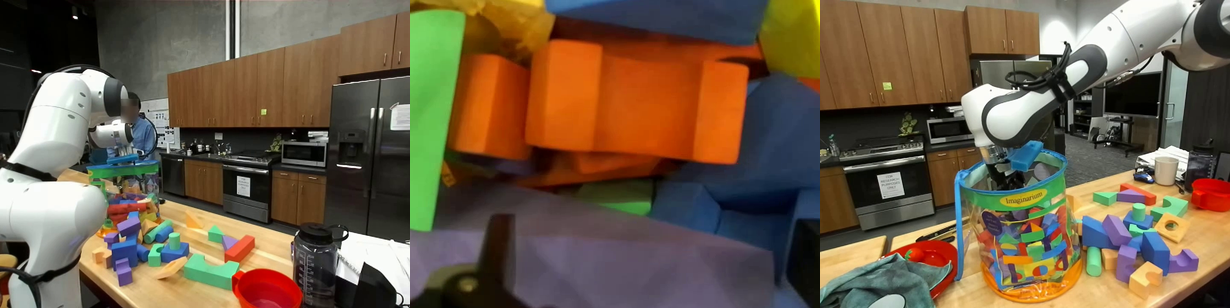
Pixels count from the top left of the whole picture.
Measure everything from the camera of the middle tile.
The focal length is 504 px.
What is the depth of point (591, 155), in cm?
21.5
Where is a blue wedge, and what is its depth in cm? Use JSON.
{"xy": [808, 145], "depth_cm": 19.0}
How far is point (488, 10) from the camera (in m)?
0.18
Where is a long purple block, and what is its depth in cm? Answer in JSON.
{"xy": [644, 282], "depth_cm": 17.6}
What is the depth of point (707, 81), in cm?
18.3
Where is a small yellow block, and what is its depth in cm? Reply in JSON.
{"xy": [816, 21], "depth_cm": 18.7}
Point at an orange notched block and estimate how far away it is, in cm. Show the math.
Pixel: (644, 111)
Edges: (530, 87), (745, 106)
Span in the image = sqrt((745 - 530)**2 + (106 - 87)**2) = 216 px
Actual span ~ 7.9 cm
Depth = focal length * actual span / span in the image = 504 * 7.9 / 216 = 18.4 cm
